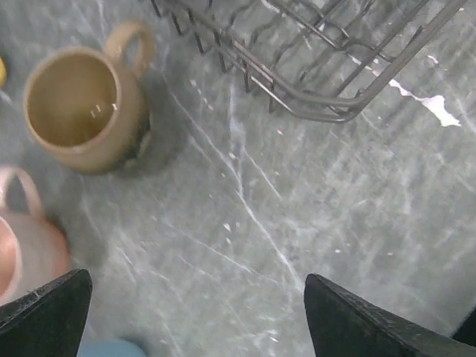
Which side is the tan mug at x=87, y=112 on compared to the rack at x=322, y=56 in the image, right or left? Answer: left
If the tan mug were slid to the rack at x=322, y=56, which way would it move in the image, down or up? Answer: up
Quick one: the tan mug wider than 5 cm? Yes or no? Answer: Yes.
